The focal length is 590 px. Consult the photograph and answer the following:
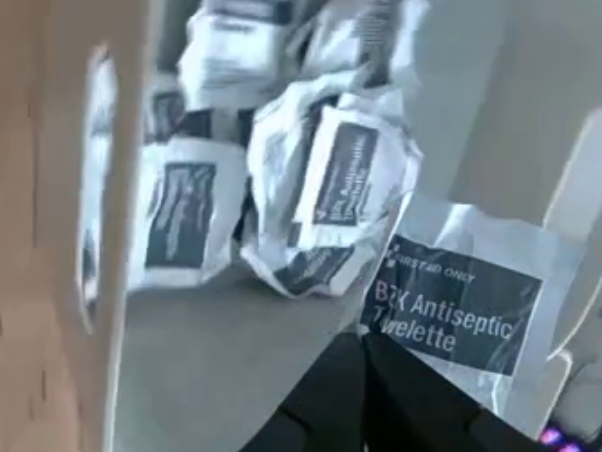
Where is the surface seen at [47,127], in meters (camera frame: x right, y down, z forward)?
(-0.070, -0.027, 0.166)

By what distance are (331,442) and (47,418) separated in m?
0.18

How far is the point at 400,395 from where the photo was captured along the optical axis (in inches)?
3.04

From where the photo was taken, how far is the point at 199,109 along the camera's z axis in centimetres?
17.0

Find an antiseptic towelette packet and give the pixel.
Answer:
(454, 313)

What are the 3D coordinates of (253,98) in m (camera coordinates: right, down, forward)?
(-0.014, -0.037, 0.177)

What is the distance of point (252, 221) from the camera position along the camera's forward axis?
196 mm

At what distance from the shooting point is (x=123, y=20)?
92 millimetres

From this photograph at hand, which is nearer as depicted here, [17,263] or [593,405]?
[17,263]

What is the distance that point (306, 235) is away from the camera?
211 millimetres

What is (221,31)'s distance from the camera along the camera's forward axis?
6.51 inches

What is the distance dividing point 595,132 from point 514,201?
41mm

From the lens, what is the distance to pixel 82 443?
0.754ft

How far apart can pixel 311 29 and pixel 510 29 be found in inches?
3.92

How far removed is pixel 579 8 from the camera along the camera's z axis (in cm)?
20.9

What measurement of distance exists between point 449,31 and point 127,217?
0.16 meters

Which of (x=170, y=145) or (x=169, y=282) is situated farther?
(x=169, y=282)

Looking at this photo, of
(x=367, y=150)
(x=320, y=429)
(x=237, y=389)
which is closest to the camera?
(x=320, y=429)
